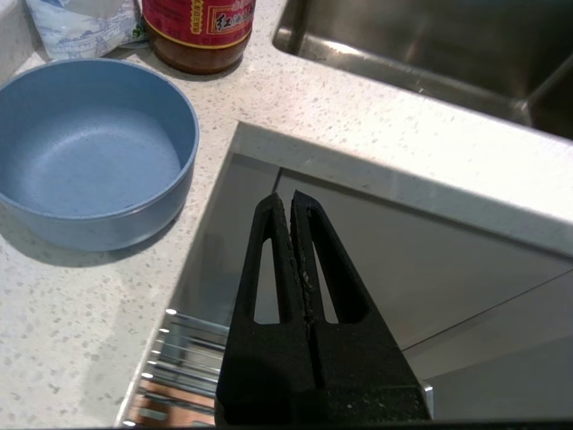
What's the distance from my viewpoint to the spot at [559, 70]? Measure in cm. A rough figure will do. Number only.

66

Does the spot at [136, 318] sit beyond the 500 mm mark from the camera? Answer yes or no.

no

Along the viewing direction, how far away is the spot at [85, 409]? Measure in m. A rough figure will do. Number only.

0.19

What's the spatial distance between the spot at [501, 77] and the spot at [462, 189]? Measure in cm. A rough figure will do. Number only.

47

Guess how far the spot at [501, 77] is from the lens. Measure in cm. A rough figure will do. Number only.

71

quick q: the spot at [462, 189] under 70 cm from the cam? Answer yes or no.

yes

